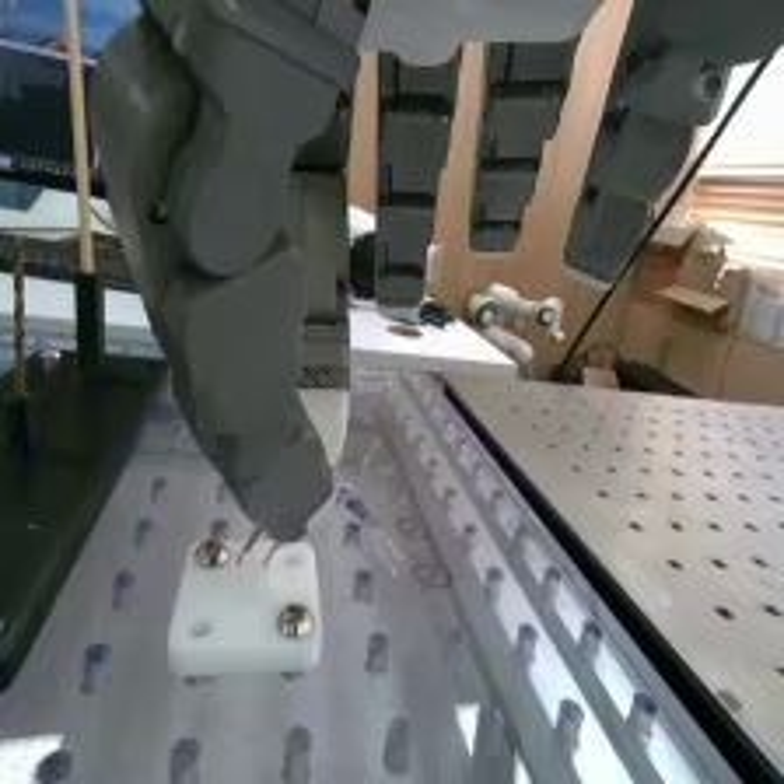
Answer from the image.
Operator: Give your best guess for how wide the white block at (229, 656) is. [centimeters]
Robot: Just about 4 cm.
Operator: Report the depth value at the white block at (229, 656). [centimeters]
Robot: That's 12 cm.
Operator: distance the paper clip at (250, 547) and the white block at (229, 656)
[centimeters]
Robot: They're about 3 cm apart.
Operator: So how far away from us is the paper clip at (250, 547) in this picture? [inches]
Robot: Close to 6 in.
